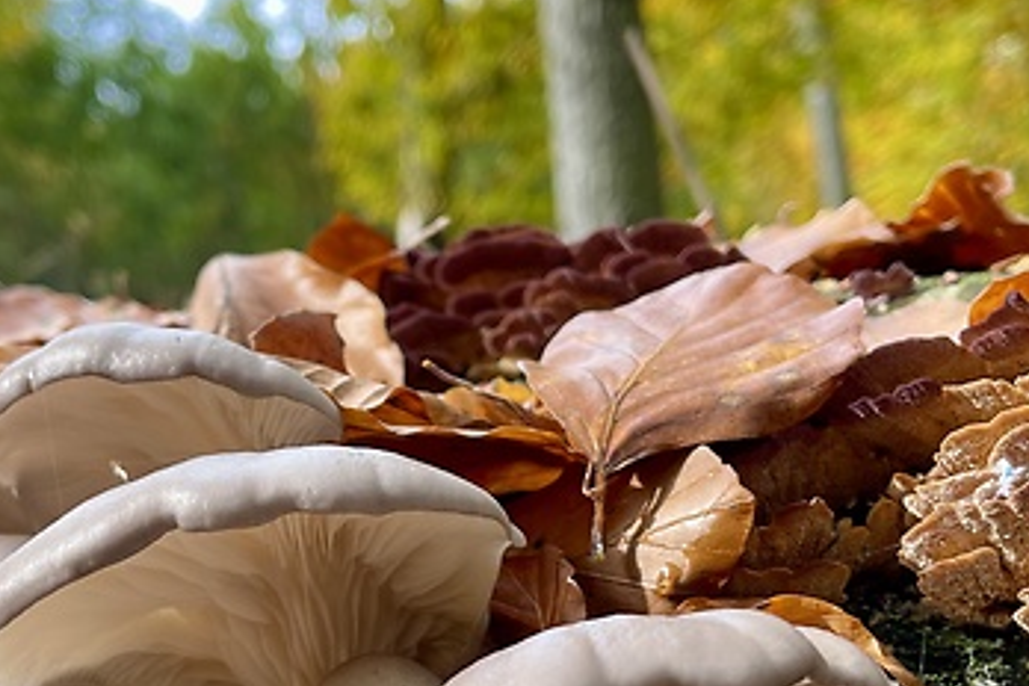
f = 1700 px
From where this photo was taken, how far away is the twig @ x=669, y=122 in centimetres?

Close to 52.0 cm.

